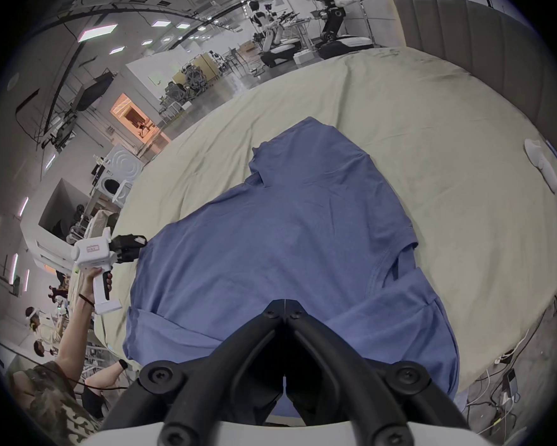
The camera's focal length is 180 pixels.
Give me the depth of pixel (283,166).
0.324 metres
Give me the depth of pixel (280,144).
0.354 metres
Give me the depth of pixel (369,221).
0.206 metres
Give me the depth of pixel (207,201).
0.388 metres
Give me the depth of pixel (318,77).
0.522 metres
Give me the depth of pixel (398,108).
0.285 metres
